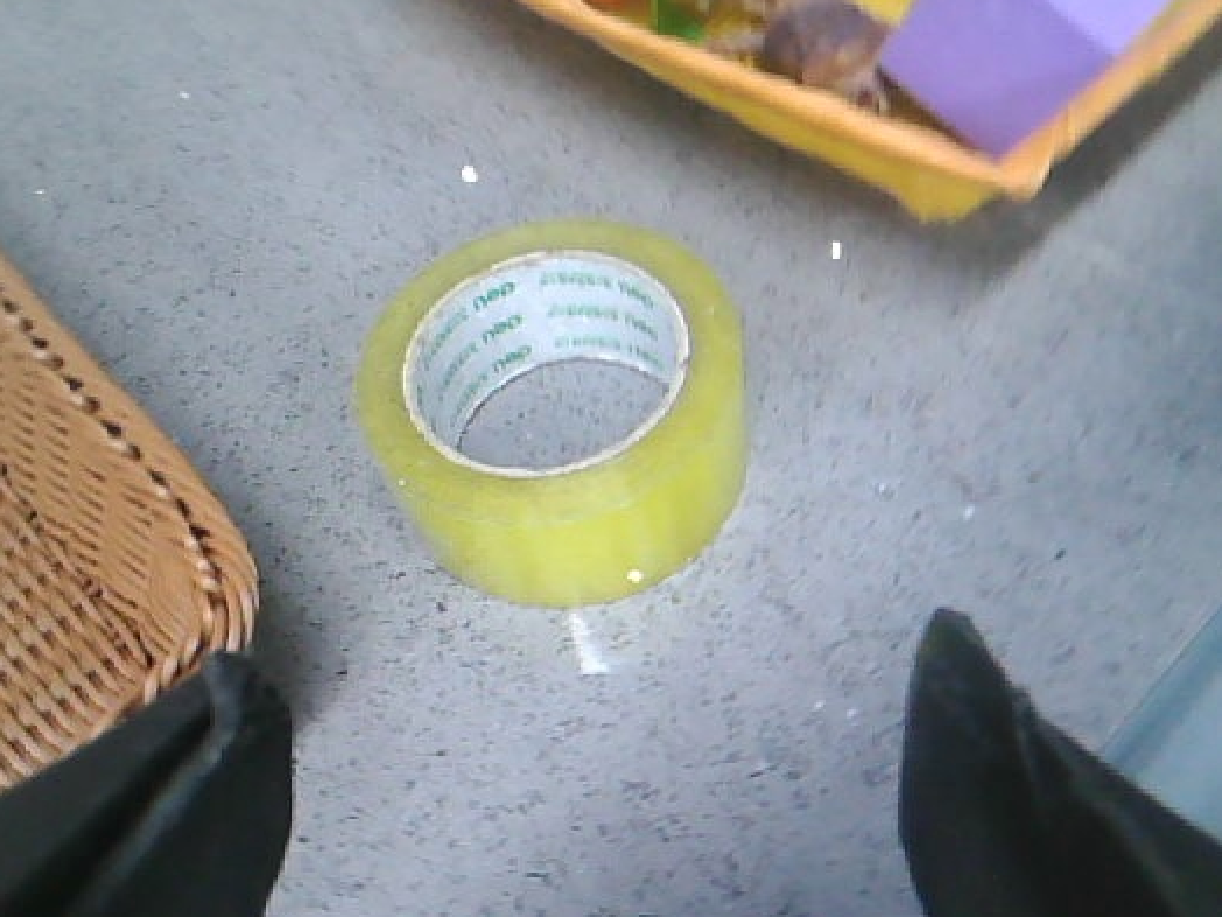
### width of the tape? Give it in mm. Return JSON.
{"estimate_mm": 105}

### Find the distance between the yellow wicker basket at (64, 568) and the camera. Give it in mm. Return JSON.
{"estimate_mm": 346}

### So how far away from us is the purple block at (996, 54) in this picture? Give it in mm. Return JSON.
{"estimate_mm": 359}

